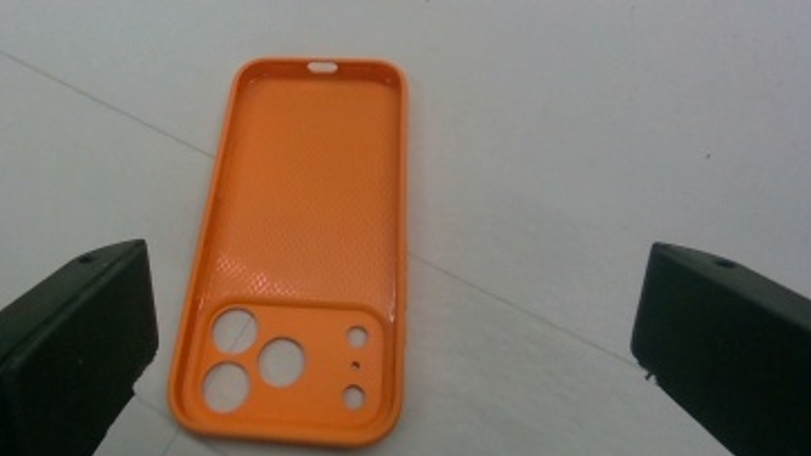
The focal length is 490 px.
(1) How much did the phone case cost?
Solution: I can't tell the phone case's price from the photo.
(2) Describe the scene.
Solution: An orange phone case lies with its open side up on a pale surface marked with thin lines. Dark gripper fingers reach in from the left and right edges of the photo. The rest of the surface is mostly bare.
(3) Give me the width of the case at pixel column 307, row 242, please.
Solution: That'd be about 3.1in.
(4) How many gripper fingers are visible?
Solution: Two gripper fingers are visible.
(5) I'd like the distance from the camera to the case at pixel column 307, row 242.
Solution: Depth: 7.4in.
